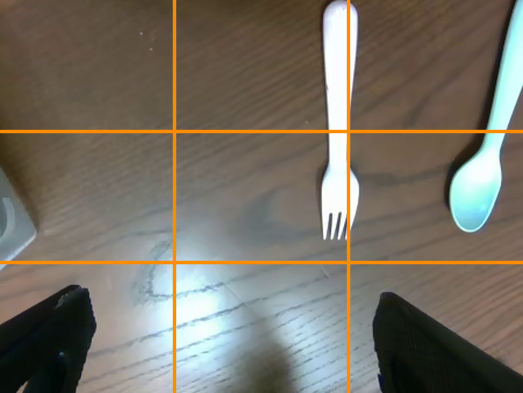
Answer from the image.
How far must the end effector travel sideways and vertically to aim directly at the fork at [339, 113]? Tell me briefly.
It needs 7.3 cm to the right and 0.9 cm up.
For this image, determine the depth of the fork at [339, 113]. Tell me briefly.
25.1 cm or so.
